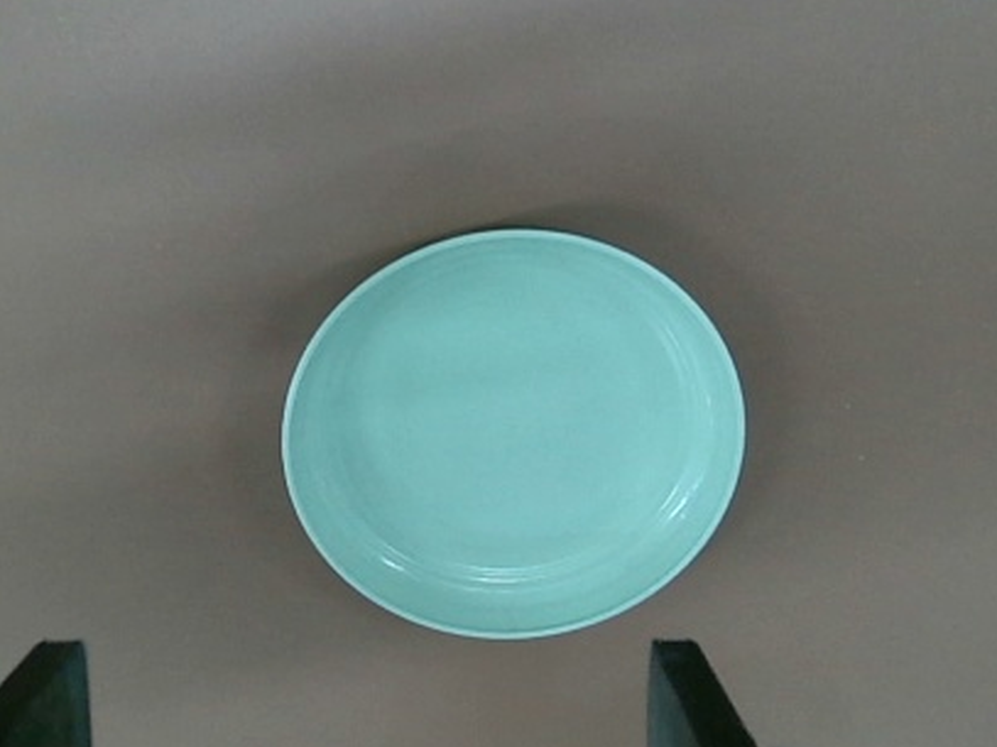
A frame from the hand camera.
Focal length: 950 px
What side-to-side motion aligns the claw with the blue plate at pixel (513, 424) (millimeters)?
right 46 mm
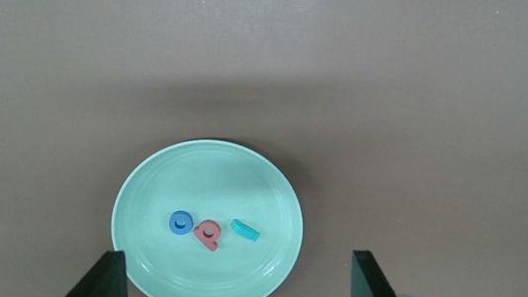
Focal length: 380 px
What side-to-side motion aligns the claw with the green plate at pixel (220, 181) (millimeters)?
left 37 mm
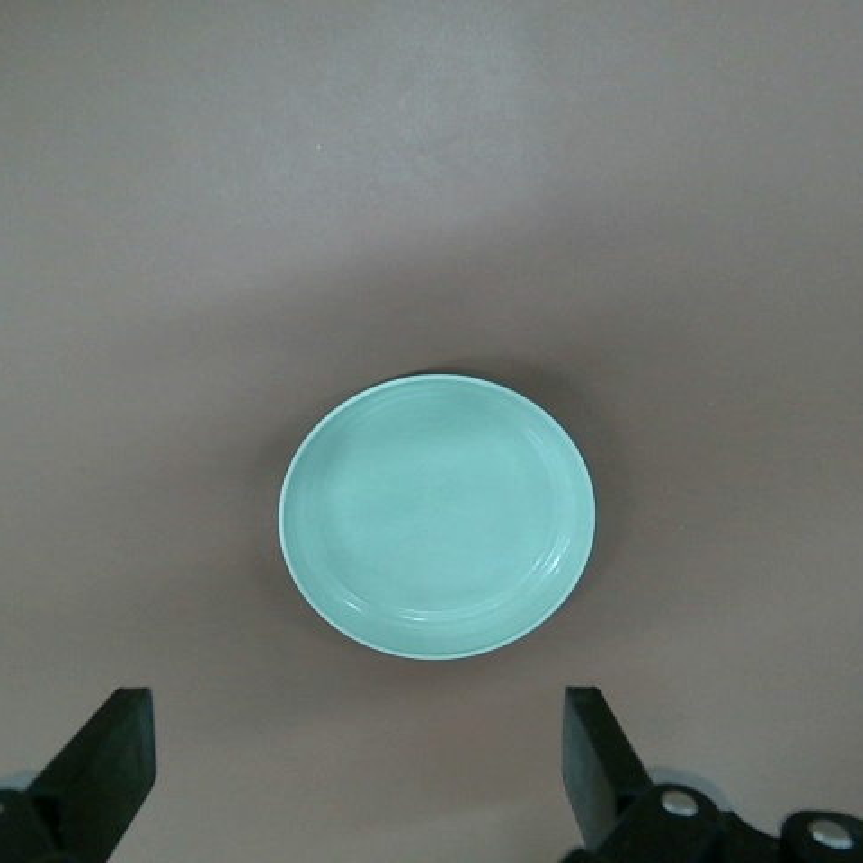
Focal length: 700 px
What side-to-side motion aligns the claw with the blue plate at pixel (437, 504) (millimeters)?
right 31 mm
